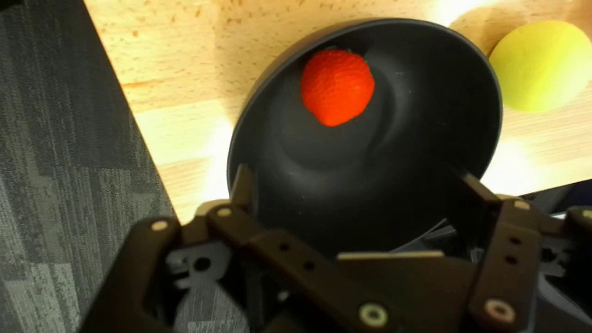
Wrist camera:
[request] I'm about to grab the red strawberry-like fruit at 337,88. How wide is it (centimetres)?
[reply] About 4.3 centimetres, judging by the image.
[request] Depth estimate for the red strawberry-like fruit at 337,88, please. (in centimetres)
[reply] I'd estimate 19.5 centimetres.
